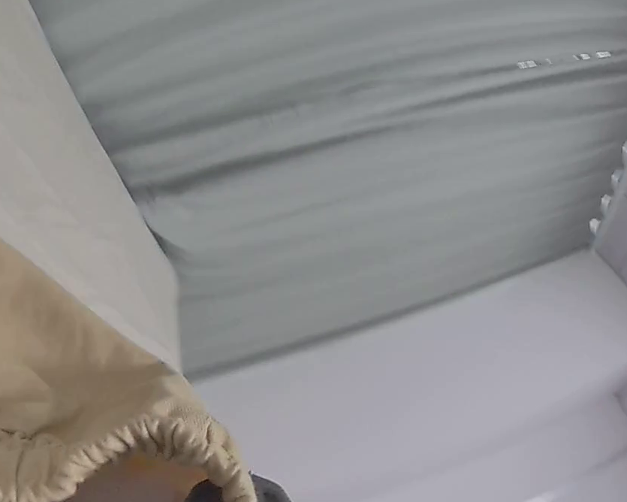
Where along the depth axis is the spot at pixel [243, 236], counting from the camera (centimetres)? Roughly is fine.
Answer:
~157cm
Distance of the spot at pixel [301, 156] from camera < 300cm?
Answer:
yes
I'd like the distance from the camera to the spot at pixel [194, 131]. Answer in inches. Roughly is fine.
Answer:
~49in
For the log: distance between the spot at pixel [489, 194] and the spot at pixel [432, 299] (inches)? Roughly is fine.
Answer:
~27in
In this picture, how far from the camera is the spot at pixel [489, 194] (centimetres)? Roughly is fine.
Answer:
~184cm
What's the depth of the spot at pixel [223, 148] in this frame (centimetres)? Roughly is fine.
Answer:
~128cm
